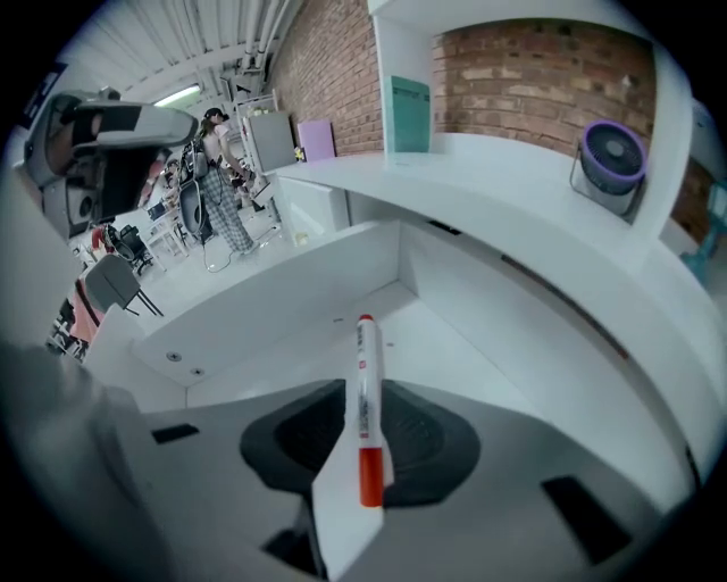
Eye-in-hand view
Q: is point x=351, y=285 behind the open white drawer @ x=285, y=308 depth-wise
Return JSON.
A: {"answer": true}
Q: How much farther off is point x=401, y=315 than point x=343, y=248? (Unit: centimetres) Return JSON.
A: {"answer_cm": 2.7}
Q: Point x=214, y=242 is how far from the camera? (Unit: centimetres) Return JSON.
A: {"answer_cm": 216.2}
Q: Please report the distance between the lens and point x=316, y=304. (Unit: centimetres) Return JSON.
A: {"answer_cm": 15.9}
